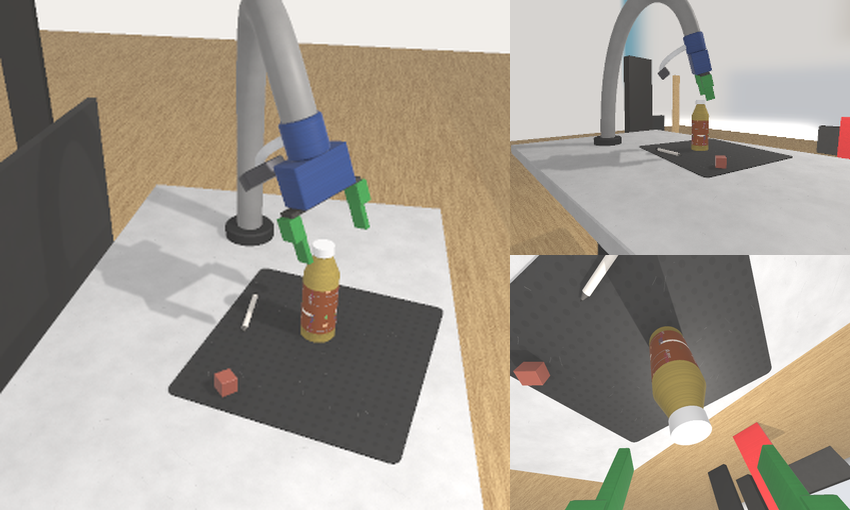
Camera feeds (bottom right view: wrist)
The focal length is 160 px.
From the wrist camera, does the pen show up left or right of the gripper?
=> It's left for the pen.
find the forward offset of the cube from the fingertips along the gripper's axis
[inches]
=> Around 3.8 inches to go.
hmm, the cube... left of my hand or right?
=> Left!
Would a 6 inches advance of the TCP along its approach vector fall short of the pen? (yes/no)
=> no
